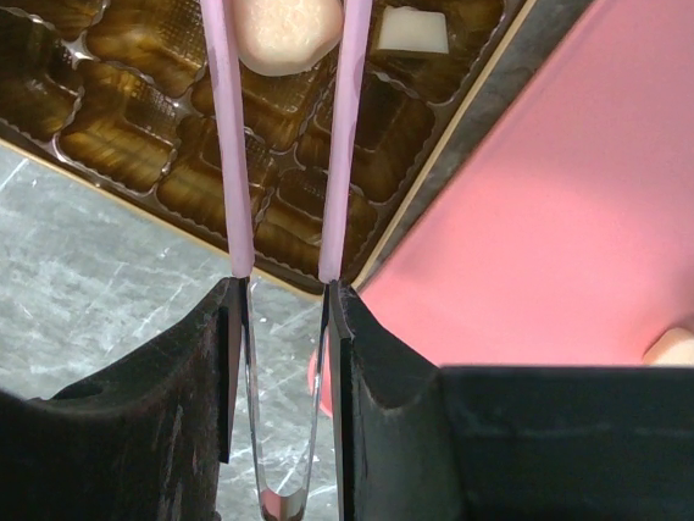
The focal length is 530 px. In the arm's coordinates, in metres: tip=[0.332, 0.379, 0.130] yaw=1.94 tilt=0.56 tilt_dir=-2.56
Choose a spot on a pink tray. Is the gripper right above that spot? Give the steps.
Pink tray: pixel (625, 198)
Where the gripper would land: (326, 197)
Offset right in the picture ≈ 0.137 m
Offset up in the picture ≈ -0.001 m
Picture right, in the arm's axes = (cos(yaw), sin(yaw)) = (cos(1.94), sin(1.94)) = (-0.361, 0.933)
Picture up, in the arm's axes = (-sin(yaw), cos(yaw)) = (-0.933, -0.361)
Move = offset right * picture right + offset up * picture up = 0.137 * (-0.361, 0.933) + (-0.001) * (-0.933, -0.361) = (-0.049, 0.128) m
New position = tip + move = (0.332, 0.379) + (-0.049, 0.128) = (0.283, 0.507) m
Length of the move = sqrt((-0.049)^2 + 0.128^2) = 0.137 m
Lined up (within 0.02 m)? 0.137 >= 0.02, so no
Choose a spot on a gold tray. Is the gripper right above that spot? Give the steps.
Gold tray: pixel (85, 100)
Where the gripper would land: (326, 197)
Offset right in the picture ≈ -0.095 m
Offset up in the picture ≈ 0.045 m
Picture right, in the arm's axes = (cos(yaw), sin(yaw)) = (cos(1.94), sin(1.94)) = (-0.361, 0.933)
Picture up, in the arm's axes = (-sin(yaw), cos(yaw)) = (-0.933, -0.361)
Move = offset right * picture right + offset up * picture up = -0.095 * (-0.361, 0.933) + 0.045 * (-0.933, -0.361) = (-0.008, -0.105) m
New position = tip + move = (0.332, 0.379) + (-0.008, -0.105) = (0.324, 0.274) m
Length of the move = sqrt((-0.008)^2 + (-0.105)^2) = 0.105 m
Lined up (within 0.02 m)? 0.105 >= 0.02, so no
